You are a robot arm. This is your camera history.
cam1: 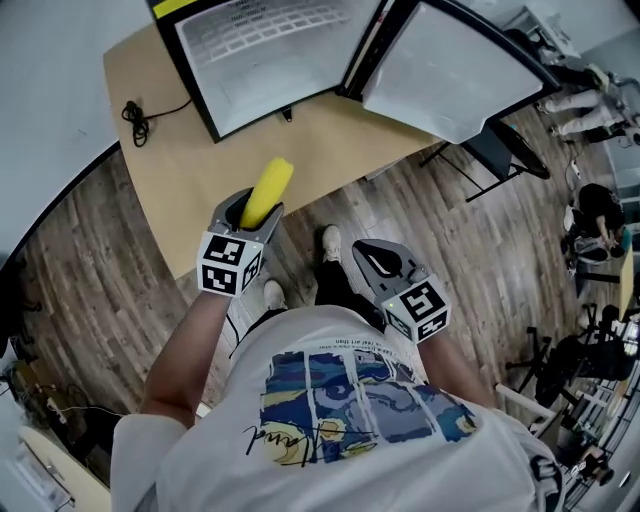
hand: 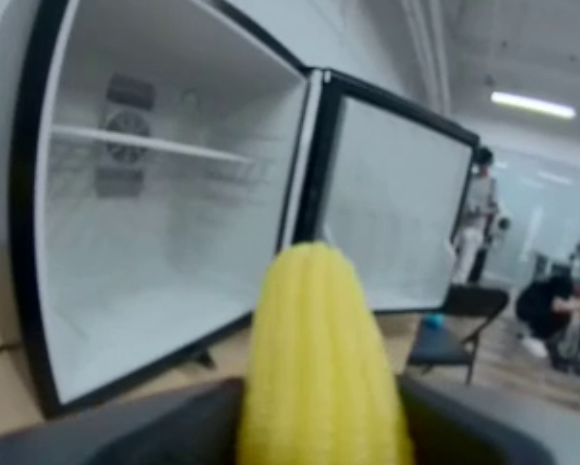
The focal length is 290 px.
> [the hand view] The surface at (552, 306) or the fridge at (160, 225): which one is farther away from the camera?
surface at (552, 306)
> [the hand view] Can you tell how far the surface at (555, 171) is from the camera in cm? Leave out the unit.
347
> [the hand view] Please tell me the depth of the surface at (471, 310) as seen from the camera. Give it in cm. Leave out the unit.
103
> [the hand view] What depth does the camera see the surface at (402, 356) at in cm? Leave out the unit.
51
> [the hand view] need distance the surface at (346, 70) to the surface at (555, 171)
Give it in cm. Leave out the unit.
401
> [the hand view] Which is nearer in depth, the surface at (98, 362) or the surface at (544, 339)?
surface at (98, 362)
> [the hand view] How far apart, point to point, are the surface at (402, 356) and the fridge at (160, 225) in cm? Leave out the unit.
53
